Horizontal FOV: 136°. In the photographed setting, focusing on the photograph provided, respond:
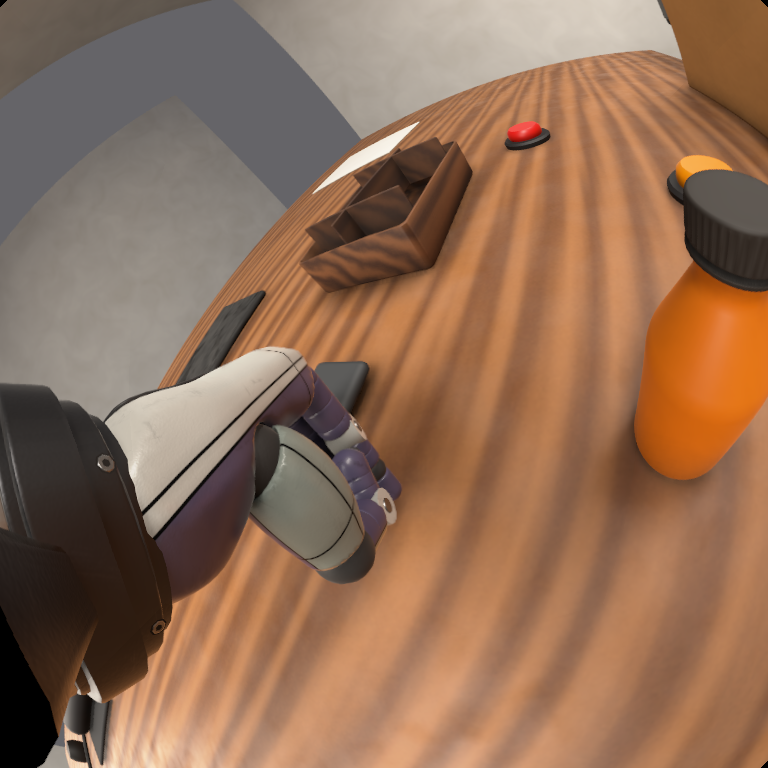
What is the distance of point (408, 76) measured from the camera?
2.017m

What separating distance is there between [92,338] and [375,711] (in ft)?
13.315

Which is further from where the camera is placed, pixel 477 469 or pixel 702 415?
pixel 477 469

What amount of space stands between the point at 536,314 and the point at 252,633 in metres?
0.307

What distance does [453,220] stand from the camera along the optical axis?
324 mm

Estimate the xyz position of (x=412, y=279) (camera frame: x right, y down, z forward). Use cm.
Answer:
(2.7, -10.1, 30.1)

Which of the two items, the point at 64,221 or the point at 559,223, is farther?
the point at 64,221

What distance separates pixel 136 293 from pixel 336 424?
4.093 m

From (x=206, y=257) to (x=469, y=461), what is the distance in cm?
442.1

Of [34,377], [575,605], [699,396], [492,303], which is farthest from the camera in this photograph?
[34,377]

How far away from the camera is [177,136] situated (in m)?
2.852

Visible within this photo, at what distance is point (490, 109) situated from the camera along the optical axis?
1.829ft

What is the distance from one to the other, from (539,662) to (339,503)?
0.389 feet

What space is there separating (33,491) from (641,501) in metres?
0.185

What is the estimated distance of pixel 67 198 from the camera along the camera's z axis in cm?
196.9

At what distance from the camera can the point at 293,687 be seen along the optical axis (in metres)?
0.137

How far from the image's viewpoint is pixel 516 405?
172mm

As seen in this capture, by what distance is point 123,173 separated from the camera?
2445mm

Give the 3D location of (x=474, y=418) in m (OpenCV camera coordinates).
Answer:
(0.053, 0.020, 0.184)

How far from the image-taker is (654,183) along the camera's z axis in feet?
0.602

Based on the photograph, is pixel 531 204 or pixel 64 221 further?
pixel 64 221

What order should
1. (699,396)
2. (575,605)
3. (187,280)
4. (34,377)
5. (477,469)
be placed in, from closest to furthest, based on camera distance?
(699,396)
(575,605)
(477,469)
(34,377)
(187,280)

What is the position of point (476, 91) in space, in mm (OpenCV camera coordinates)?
(342, -1080, 817)
